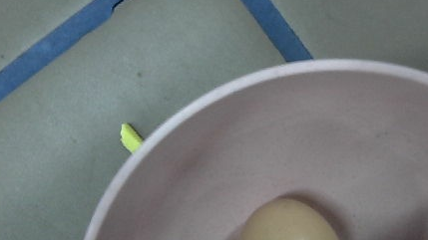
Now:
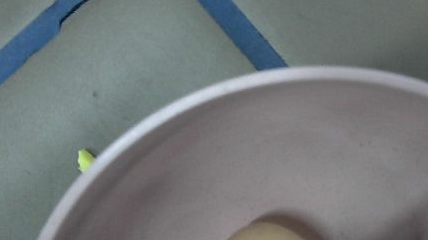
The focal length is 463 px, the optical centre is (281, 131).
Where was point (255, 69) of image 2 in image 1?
[286, 61]
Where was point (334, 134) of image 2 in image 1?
[356, 124]
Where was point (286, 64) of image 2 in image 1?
[314, 58]
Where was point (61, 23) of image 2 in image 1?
[113, 8]
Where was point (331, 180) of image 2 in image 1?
[348, 166]
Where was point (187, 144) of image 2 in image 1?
[231, 122]
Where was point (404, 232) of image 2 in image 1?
[410, 217]
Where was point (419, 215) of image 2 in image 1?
[425, 202]
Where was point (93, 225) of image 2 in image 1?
[147, 185]
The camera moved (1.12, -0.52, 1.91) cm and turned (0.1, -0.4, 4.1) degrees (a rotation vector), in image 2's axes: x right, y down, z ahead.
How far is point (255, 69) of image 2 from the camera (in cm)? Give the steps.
Same point in image 1: (286, 61)
Lens distortion: small
Without the rotation = (286, 61) rotated by (-0.1, 0.4, -4.1) degrees = (284, 62)
Shift in x = 284 − 255 = 29 px
Pixels from centre = 284 − 281 = 3 px
Depth = (focal length × move right − pixels from centre × move ahead) ÷ shift = (463 × 1.12 − 3 × 1.91) ÷ 29 = (518.56 − 5.73) ÷ 29 = 512.83 ÷ 29 = 17.7 cm
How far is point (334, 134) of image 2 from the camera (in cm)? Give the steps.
Same point in image 1: (356, 124)
Lens distortion: small
Without the rotation = (356, 124) rotated by (-0.1, 0.4, -4.1) degrees = (359, 119)
Shift in x = 359 − 334 = 25 px
Pixels from centre = 359 − 281 = 78 px
Depth = (focal length × move right − pixels from centre × move ahead) ÷ shift = (463 × 1.12 − 78 × 1.91) ÷ 25 = (518.56 − 148.98) ÷ 25 = 369.58 ÷ 25 = 14.8 cm
